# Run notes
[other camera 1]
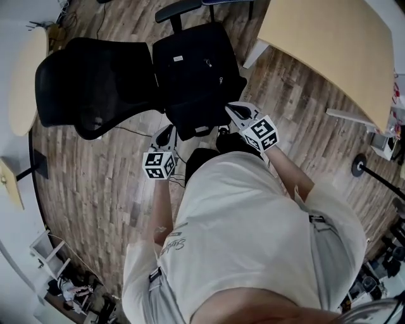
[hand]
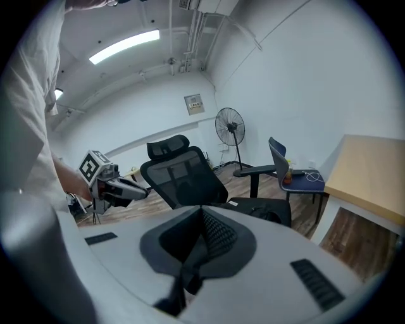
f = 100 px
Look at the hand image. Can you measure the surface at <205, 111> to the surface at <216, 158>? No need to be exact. 5 ft.
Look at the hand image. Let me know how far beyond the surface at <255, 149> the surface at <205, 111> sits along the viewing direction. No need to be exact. 2 ft.
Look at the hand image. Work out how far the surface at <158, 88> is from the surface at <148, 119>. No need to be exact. 3 ft.
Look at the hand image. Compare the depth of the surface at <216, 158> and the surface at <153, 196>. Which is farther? The surface at <216, 158>.
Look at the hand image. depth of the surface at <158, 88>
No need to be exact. 7 ft.
